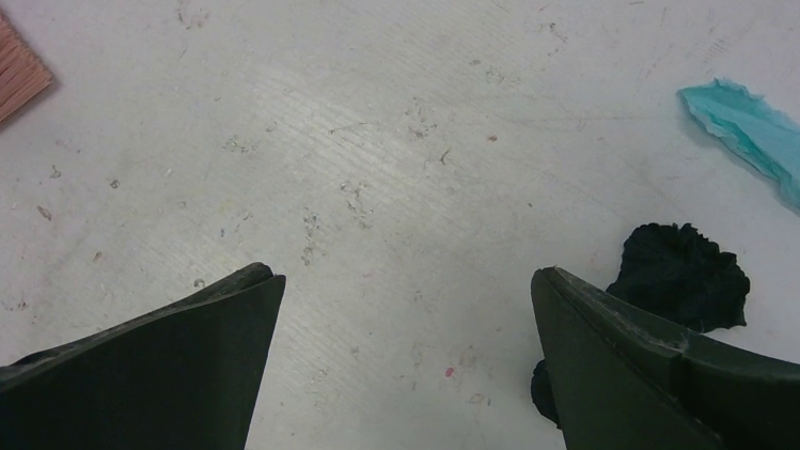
1. How far ahead of the fingertips is the brush, measured along the gripper's pointing direction, in metres? Answer in JSON.
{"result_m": 0.163}
2. Left or right: where is the brush relative to the jaws? Answer in JSON.
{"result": "left"}
